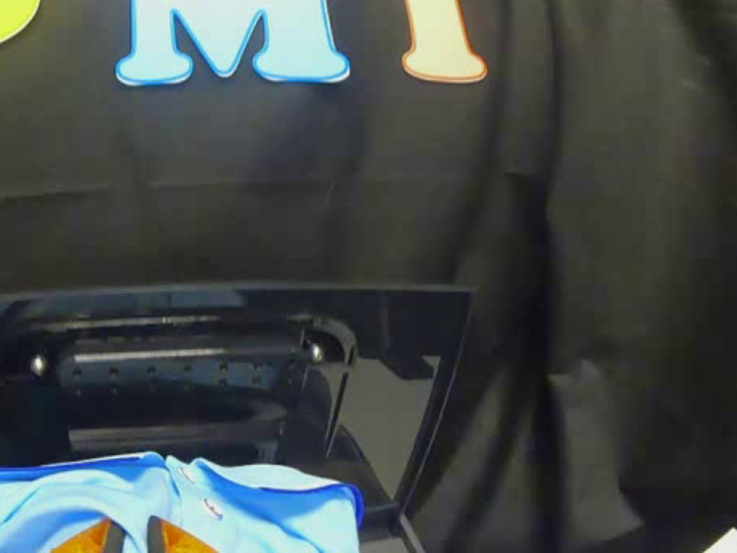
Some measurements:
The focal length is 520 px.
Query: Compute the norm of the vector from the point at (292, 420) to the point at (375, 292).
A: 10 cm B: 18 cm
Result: A
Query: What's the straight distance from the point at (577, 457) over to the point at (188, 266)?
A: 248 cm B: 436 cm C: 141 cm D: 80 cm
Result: D
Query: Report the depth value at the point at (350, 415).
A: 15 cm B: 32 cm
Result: B
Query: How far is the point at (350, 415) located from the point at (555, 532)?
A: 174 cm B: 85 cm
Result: B
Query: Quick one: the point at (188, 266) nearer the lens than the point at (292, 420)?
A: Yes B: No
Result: B
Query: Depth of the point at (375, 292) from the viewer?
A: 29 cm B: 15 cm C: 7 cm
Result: A
